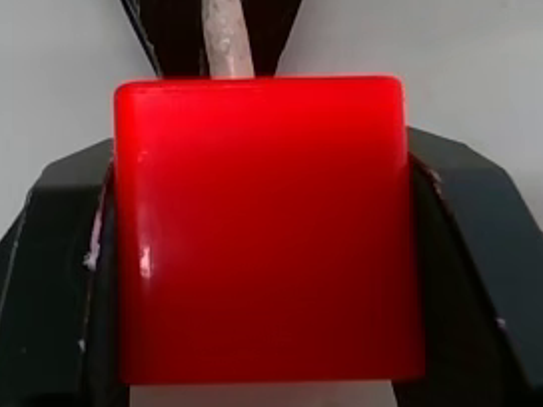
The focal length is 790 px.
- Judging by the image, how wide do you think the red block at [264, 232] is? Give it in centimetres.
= 3
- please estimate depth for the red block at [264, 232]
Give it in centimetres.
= 8
